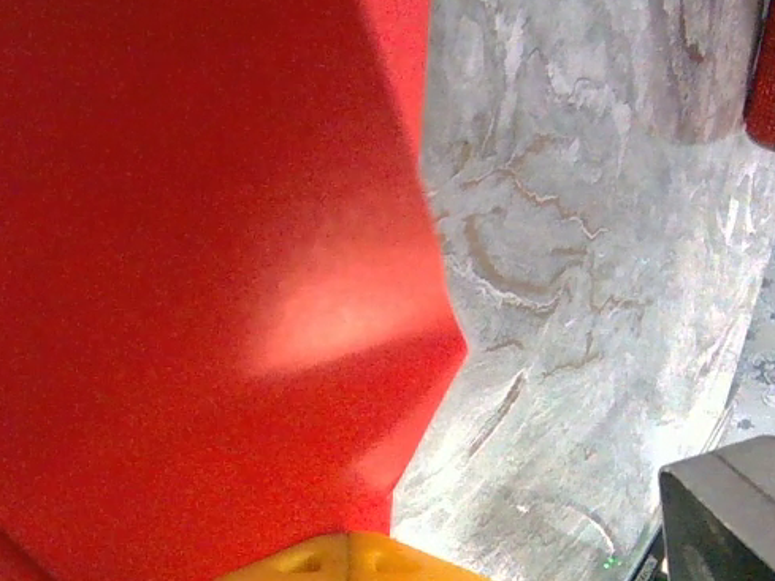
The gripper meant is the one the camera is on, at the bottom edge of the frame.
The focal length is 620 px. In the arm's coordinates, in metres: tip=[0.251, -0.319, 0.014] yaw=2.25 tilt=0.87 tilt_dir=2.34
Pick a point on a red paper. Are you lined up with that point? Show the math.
Red paper: at (138, 271)
Going straight down, the gripper lands at: (325, 558)
Offset right in the image: about -0.026 m
Offset up in the image: about 0.052 m
Image right, in the arm's axes = (cos(yaw), sin(yaw)) = (cos(2.25), sin(2.25)) = (-0.628, 0.778)
Image up, in the arm's axes = (-sin(yaw), cos(yaw)) = (-0.778, -0.628)
Move = offset right * image right + offset up * image up = -0.026 * (-0.628, 0.778) + 0.052 * (-0.778, -0.628) = (-0.024, -0.053) m
Target = tip + move = (0.251, -0.319) + (-0.024, -0.053) = (0.227, -0.372) m
Length of the move = sqrt((-0.024)^2 + (-0.053)^2) = 0.058 m
Lined up (within 0.02 m)? 0.058 >= 0.02, so no
